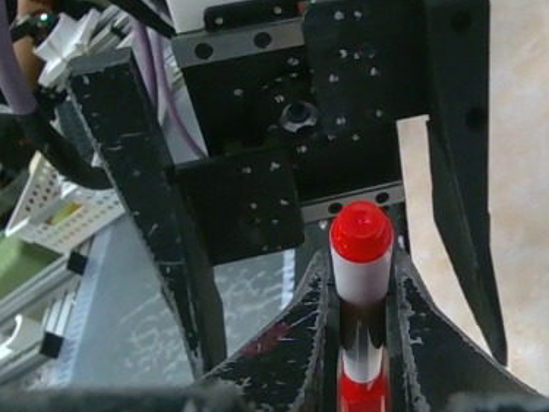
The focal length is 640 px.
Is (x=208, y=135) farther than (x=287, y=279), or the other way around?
(x=287, y=279)

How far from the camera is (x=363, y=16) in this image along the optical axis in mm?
203

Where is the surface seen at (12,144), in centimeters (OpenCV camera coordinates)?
(-140.0, -34.0, 371.9)

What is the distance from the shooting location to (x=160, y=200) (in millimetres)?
208

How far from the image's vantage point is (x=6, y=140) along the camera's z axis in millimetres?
3699

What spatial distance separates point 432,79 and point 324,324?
12.5 centimetres

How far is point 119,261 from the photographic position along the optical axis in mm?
831

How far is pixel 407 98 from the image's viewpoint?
0.729 feet

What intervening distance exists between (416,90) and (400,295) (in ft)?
0.419

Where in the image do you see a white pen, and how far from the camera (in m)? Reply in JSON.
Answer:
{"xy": [360, 288], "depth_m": 0.108}

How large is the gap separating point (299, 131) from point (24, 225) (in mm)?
747

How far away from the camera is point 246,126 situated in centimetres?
24.0

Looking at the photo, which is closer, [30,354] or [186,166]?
[186,166]

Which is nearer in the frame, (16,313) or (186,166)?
(186,166)

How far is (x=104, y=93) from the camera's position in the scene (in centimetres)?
19.9

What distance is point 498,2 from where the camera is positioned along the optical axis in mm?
542

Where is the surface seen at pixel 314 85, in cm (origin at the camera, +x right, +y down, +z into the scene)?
(1.4, -4.2, 21.9)

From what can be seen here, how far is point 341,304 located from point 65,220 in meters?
0.841
